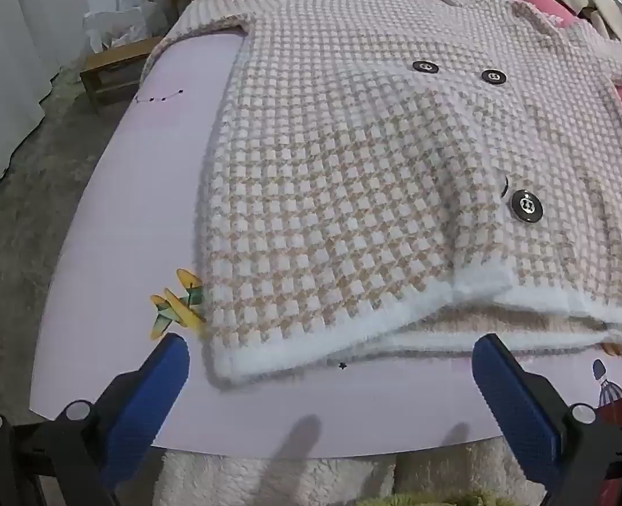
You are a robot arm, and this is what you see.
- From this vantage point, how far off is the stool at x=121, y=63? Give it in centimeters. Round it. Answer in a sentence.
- Looking through the camera, the stool at x=121, y=63 is about 87 cm away.
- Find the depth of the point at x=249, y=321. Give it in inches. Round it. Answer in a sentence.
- In camera coordinates, the point at x=249, y=321 has a depth of 7 in.
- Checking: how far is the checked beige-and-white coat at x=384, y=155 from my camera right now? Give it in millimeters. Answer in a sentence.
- In camera coordinates, the checked beige-and-white coat at x=384, y=155 has a depth of 233 mm.
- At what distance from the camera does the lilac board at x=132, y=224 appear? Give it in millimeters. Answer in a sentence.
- The lilac board at x=132, y=224 appears at a camera distance of 226 mm.
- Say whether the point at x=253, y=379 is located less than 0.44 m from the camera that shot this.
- yes
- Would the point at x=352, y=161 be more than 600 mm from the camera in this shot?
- no
